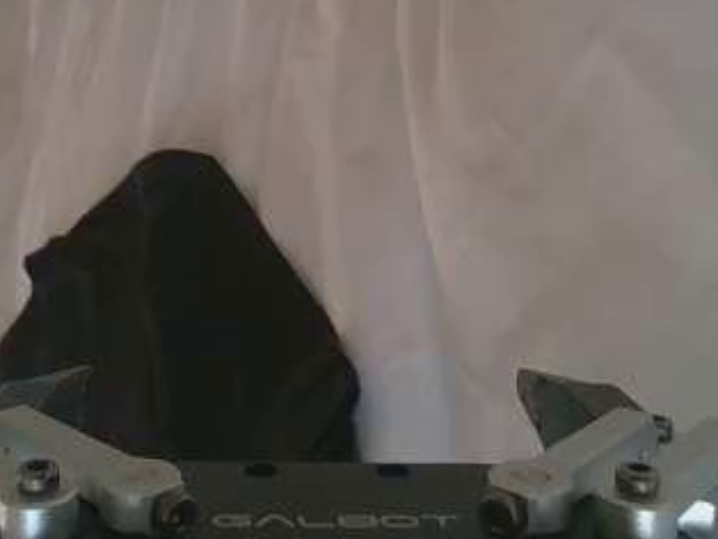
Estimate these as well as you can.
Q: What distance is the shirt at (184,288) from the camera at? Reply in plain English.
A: Around 38cm.
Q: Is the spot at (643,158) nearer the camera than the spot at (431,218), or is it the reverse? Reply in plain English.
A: The nearer one is the spot at (643,158).
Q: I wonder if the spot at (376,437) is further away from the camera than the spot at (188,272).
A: no
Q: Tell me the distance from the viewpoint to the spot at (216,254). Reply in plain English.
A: Approximately 38cm.
